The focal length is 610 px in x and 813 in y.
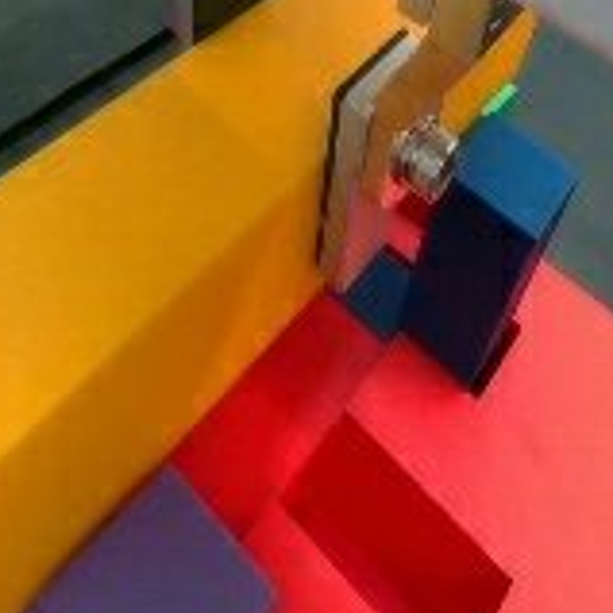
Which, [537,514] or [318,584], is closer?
[318,584]

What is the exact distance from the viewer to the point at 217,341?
0.379ft

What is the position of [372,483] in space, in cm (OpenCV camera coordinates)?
(2.1, 4.4, 20.4)

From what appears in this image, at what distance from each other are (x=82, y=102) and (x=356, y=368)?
0.220 metres

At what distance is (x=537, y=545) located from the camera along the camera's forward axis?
0.607 feet

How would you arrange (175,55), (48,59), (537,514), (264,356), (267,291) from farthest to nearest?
(175,55) → (48,59) → (264,356) → (537,514) → (267,291)

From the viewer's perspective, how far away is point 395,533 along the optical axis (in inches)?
8.13

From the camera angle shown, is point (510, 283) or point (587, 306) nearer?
point (510, 283)

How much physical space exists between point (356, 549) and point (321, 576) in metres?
0.056

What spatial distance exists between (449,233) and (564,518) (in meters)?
0.074

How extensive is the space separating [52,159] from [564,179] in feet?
0.467

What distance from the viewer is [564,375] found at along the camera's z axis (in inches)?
8.59

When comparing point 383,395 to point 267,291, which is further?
point 383,395

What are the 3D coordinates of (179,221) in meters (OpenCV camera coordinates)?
(-0.022, -0.011, 0.104)

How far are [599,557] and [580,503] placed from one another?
0.043ft

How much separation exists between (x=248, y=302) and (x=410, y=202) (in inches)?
6.01

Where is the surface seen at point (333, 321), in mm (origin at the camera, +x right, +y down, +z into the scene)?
(10, 4, 229)

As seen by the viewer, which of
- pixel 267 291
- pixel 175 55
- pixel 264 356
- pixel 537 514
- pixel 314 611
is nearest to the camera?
pixel 267 291

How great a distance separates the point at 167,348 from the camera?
101 millimetres

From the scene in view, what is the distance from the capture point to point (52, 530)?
3.84 inches

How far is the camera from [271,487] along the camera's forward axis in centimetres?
19.2

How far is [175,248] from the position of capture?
10.1cm

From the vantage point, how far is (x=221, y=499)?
188 millimetres
